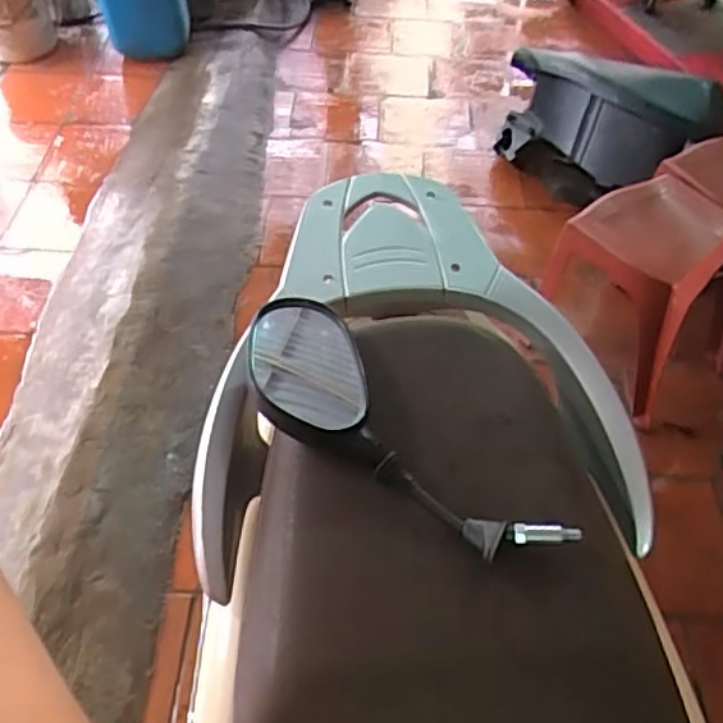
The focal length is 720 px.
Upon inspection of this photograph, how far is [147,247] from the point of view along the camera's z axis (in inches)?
72.13

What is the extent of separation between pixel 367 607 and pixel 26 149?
8.398 feet

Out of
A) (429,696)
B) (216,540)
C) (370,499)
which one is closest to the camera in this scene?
(429,696)

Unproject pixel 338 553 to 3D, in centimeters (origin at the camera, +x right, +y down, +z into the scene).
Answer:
(-1.7, 14.1, 53.2)

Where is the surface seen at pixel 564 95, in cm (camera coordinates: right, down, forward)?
(56.8, -74.3, 203.1)

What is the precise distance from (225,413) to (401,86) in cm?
212.0

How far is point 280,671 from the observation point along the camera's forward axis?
1.662 feet

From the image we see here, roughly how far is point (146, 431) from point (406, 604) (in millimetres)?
1131

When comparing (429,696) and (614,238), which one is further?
(614,238)

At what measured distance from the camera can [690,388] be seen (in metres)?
1.880

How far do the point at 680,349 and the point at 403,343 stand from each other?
56.22 inches

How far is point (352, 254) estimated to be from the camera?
715 mm

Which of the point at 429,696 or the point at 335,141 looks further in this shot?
the point at 335,141

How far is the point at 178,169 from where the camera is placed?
2.162m

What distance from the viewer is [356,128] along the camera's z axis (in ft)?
7.454

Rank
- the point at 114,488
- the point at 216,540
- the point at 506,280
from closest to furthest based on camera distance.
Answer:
the point at 216,540 → the point at 506,280 → the point at 114,488

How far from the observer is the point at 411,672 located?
488 mm

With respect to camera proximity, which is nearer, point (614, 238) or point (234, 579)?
point (234, 579)

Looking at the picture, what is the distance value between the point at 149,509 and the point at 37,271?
97.7 centimetres

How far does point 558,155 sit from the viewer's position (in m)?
2.173

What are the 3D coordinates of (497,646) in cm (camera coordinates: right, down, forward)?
(9.2, 19.4, 49.3)

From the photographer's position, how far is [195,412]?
157.2 cm

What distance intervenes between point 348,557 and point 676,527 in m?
1.247
